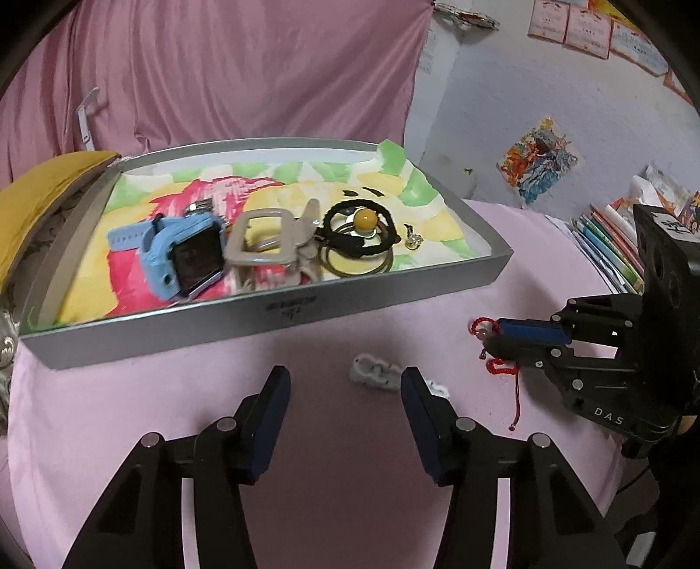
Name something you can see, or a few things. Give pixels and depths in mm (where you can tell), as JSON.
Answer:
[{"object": "yellow bead", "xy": [362, 221], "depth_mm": 190}, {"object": "white chain bracelet", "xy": [376, 374]}, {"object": "blue smartwatch", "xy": [183, 256], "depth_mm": 117}, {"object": "beige clip", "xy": [267, 243], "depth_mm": 176}, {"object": "pink tablecloth", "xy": [350, 481], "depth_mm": 100}, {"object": "red string bracelet", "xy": [495, 363]}]

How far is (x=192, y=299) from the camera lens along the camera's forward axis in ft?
0.435

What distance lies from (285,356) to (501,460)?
0.355 ft

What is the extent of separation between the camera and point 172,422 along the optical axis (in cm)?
9.7

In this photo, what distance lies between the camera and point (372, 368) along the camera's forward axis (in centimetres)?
13.1

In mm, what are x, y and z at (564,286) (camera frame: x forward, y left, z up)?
(260, -281, 24)

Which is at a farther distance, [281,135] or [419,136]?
[419,136]

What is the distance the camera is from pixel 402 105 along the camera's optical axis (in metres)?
1.059

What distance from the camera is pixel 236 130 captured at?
37.18 inches

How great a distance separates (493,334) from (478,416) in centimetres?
5.8

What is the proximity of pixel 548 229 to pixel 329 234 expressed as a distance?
43.4 centimetres

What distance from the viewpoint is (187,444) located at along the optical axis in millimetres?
67

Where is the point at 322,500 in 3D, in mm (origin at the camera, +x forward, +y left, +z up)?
(92, 10, -83)

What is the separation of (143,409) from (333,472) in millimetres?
95

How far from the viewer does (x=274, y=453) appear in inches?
4.00

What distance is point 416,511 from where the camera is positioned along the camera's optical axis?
0.094 meters

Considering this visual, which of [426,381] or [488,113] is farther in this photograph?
[488,113]

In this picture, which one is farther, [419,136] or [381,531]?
[419,136]
